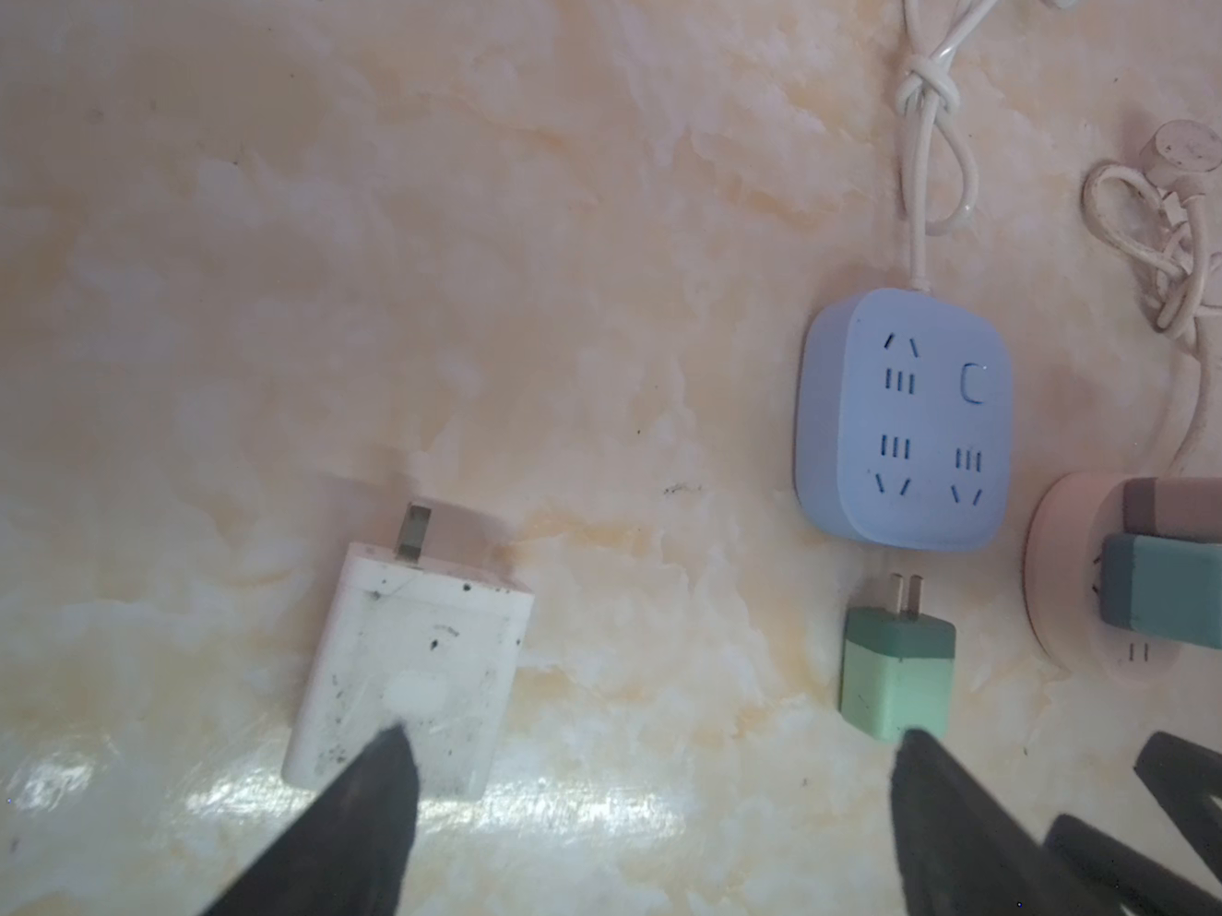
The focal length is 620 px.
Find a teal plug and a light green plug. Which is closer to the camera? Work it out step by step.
Teal plug: at (1172, 584), depth ~ 27.4 cm
Light green plug: at (895, 692), depth ~ 24.6 cm
Compare the depths: 24.6 < 27.4
Closer to the camera: light green plug
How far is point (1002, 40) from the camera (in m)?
0.335
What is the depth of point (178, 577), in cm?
17.4
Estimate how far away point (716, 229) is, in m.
0.253
